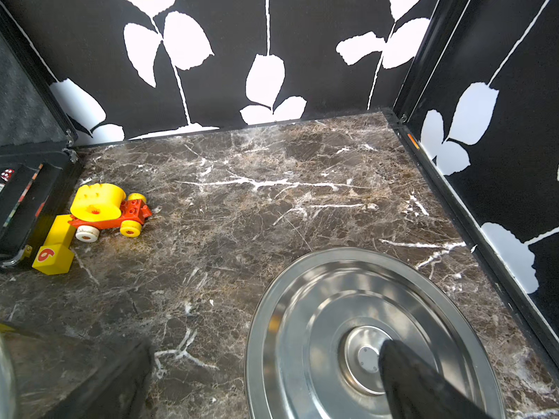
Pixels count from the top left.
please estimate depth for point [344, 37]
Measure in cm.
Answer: 43.1 centimeters
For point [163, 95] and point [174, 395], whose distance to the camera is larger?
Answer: Point [163, 95]
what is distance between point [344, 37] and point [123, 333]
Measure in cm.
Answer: 54.7 centimeters
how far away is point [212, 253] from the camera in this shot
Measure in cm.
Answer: 33.2 centimeters
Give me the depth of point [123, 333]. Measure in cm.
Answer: 27.1 centimeters
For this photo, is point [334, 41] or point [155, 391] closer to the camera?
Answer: Point [155, 391]
